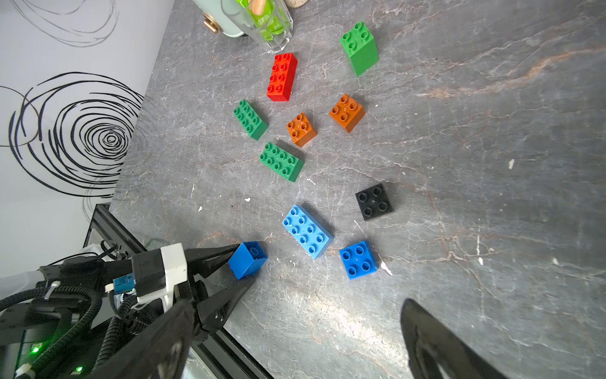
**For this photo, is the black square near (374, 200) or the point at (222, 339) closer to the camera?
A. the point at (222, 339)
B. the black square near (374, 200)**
B

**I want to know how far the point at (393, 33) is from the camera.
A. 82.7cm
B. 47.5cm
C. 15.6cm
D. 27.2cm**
D

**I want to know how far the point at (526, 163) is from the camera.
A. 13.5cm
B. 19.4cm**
B

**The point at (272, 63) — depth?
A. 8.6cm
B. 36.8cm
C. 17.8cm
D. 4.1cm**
B

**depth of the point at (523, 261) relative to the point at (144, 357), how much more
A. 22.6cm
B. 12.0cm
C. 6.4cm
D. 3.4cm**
B

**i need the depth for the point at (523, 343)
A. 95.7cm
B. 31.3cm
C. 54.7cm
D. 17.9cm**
D

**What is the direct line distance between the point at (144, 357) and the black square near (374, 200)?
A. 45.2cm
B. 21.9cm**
B

